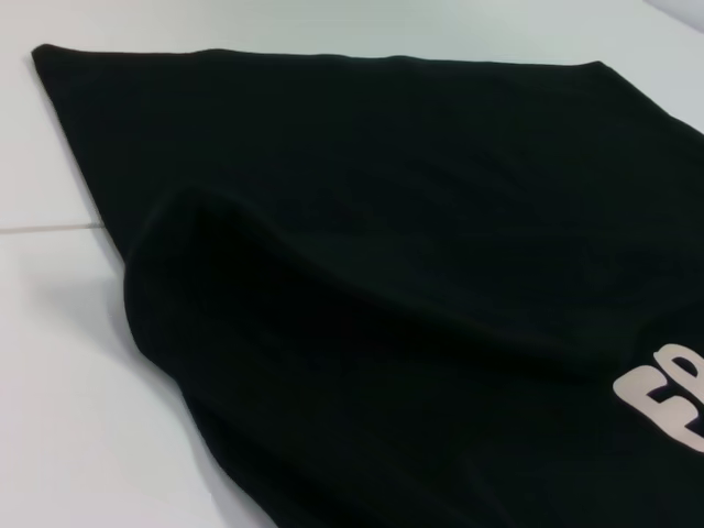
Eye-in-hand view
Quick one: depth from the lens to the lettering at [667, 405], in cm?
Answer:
Depth: 28.1 centimetres.
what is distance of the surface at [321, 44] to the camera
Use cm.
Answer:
Close to 51.0 centimetres.
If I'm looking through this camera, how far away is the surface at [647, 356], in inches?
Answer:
11.9 inches or so.
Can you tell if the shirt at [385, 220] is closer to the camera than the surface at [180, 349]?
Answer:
No
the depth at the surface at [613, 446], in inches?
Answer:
I'd say 10.1 inches.
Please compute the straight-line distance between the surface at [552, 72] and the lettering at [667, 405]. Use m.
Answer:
0.362 metres
